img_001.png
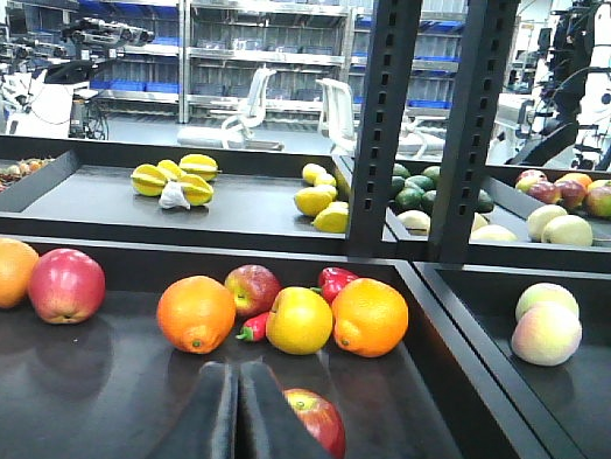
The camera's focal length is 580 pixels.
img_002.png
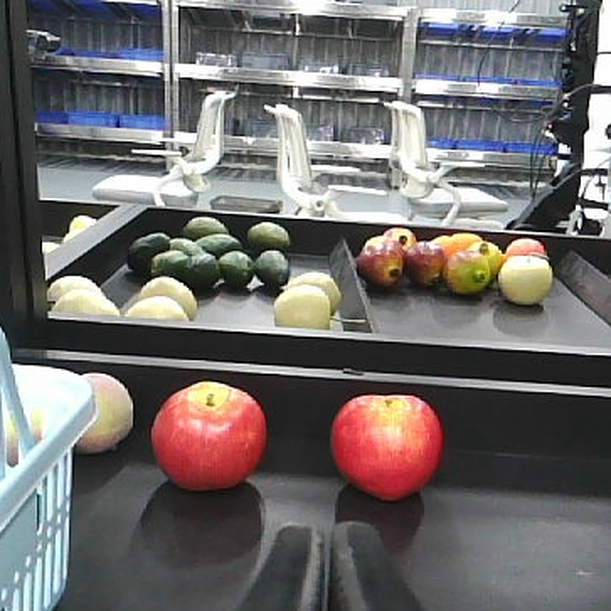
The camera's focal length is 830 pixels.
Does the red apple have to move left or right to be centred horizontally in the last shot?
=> right
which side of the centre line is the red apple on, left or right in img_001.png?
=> left
